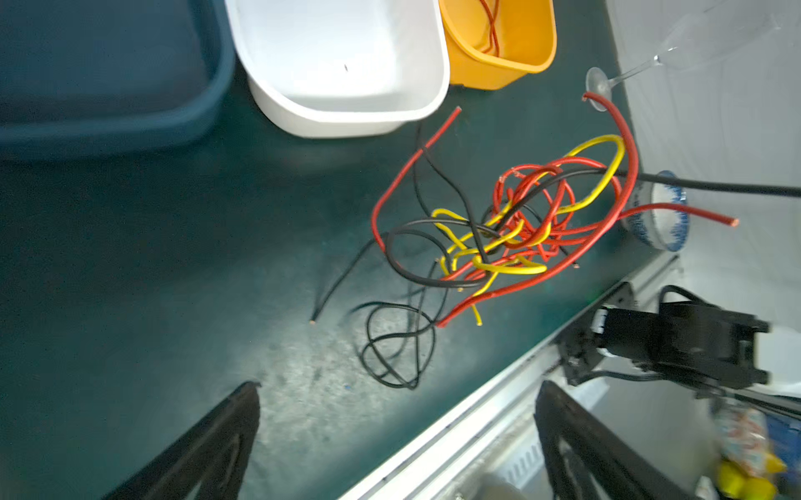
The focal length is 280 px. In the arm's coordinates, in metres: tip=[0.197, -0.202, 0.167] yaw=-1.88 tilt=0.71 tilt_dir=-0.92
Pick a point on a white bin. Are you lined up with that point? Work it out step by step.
White bin: pixel (346, 63)
Spot straight below the gripper: (308, 323)
Offset right in the picture ≈ 0.029 m
Offset up in the picture ≈ 0.222 m
Picture right, in the arm's axes = (cos(yaw), sin(yaw)) = (cos(-1.88), sin(-1.88)) = (-0.304, -0.953)
Picture up, in the arm's axes = (-sin(yaw), cos(yaw)) = (0.953, -0.304)
Move = offset right * picture right + offset up * picture up = 0.029 * (-0.304, -0.953) + 0.222 * (0.953, -0.304) = (0.203, -0.095) m
Target = tip + move = (0.197, -0.202) + (0.203, -0.095) = (0.400, -0.297) m
Length of the move = sqrt(0.203^2 + (-0.095)^2) = 0.224 m
Lined up (within 0.02 m)? 0.224 >= 0.02, so no
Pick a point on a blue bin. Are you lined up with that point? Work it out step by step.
Blue bin: pixel (118, 71)
Spot straight below the gripper: (308, 323)
Offset right in the picture ≈ -0.129 m
Offset up in the picture ≈ 0.167 m
Picture right, in the arm's axes = (cos(yaw), sin(yaw)) = (cos(-1.88), sin(-1.88)) = (-0.304, -0.953)
Picture up, in the arm's axes = (-sin(yaw), cos(yaw)) = (0.953, -0.304)
Move = offset right * picture right + offset up * picture up = -0.129 * (-0.304, -0.953) + 0.167 * (0.953, -0.304) = (0.198, 0.072) m
Target = tip + move = (0.197, -0.202) + (0.198, 0.072) = (0.395, -0.130) m
Length of the move = sqrt(0.198^2 + 0.072^2) = 0.211 m
Lined up (within 0.02 m)? 0.211 >= 0.02, so no
